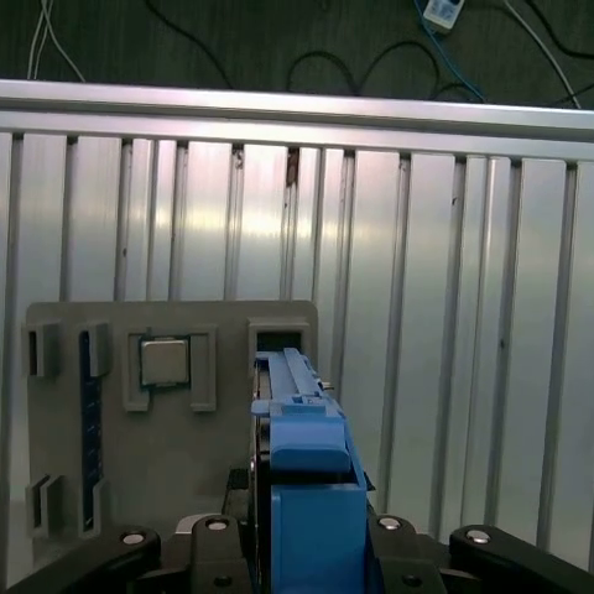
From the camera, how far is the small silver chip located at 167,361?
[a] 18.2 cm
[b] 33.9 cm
b

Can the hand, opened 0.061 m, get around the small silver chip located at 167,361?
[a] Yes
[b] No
a

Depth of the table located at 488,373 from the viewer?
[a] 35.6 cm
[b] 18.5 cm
a

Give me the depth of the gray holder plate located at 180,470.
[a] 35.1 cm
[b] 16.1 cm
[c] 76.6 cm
a

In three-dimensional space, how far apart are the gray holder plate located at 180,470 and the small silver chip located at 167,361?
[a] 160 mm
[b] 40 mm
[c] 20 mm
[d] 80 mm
d

